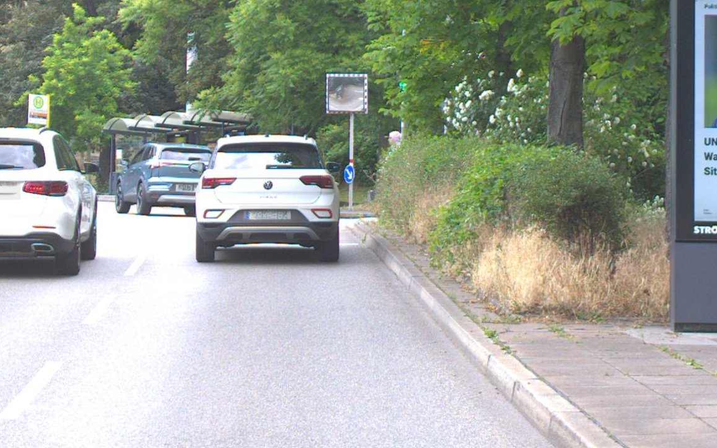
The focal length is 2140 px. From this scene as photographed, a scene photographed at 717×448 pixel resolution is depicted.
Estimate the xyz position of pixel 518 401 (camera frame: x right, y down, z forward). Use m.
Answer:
(0.96, 1.07, 12.99)

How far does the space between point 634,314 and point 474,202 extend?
6.23 metres

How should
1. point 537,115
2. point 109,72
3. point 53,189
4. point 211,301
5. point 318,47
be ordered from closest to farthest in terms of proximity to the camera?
point 211,301 < point 53,189 < point 537,115 < point 318,47 < point 109,72

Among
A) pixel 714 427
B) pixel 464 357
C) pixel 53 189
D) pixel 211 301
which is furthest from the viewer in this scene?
pixel 53 189

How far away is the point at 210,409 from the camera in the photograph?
12.5 m

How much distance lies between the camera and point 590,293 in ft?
55.3

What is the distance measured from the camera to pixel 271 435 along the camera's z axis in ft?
37.7

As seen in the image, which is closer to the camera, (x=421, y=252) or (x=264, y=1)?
(x=421, y=252)

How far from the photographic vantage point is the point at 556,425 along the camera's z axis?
11.3 meters

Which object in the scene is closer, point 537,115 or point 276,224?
point 276,224

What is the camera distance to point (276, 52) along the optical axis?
5801cm

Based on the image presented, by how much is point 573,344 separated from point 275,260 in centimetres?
1189

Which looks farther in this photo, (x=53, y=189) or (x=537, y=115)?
(x=537, y=115)

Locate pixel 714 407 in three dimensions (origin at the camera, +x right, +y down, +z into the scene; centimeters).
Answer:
(190, 97, 1154)

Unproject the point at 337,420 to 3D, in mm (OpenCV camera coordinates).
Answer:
(-120, 1111, 12160)

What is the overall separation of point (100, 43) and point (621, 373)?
66441 mm

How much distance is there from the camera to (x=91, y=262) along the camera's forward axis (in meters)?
23.0

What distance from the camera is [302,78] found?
54.6m

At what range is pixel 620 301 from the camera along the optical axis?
16956 mm

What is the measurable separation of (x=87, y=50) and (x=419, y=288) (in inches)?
2226

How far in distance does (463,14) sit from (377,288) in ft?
41.3

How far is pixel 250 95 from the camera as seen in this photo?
61650mm

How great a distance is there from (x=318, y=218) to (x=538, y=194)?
6.09 metres
